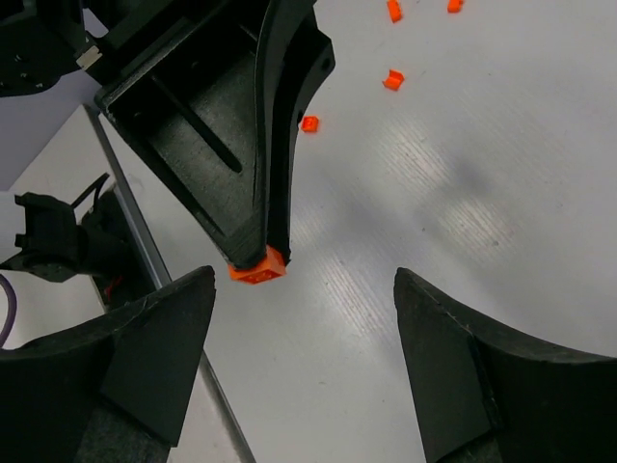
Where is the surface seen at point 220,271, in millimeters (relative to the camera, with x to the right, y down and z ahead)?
(-115, 50, 453)

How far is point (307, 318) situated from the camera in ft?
1.284

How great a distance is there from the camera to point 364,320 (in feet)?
1.197

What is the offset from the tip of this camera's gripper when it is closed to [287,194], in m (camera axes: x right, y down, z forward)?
(-0.007, -0.034, 0.020)

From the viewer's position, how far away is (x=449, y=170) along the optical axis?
35.7 cm

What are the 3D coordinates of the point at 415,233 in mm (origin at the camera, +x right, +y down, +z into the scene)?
(94, 4, 360)

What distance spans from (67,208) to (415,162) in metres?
0.400

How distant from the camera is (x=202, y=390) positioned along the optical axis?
0.425m

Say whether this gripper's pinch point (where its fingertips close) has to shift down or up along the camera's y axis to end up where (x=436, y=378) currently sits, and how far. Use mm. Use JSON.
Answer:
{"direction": "down", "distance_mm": 20}

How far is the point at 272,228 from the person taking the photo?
0.161 meters

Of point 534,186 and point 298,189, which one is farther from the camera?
point 298,189

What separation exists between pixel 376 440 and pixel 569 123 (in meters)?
0.324

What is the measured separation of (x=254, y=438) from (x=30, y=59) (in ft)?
1.227

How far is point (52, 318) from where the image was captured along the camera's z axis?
58.5cm

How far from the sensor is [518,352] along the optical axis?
0.069m

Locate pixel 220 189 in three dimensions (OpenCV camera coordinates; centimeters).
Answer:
(-3.6, -1.5, 14.2)

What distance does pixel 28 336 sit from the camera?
1.987 ft

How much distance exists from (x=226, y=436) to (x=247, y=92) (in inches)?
15.02

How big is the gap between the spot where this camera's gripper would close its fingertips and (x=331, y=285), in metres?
0.241

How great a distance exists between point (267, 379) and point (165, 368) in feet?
1.043

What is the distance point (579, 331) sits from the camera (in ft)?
0.947

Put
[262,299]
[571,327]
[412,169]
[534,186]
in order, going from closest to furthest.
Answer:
[571,327], [534,186], [412,169], [262,299]

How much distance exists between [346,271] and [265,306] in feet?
0.333

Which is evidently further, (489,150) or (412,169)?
(412,169)

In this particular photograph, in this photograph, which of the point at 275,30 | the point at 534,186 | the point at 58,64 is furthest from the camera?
the point at 534,186

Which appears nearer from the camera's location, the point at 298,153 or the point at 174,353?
the point at 174,353

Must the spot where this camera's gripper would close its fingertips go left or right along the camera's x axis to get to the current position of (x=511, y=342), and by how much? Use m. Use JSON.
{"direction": "right", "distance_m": 0.045}
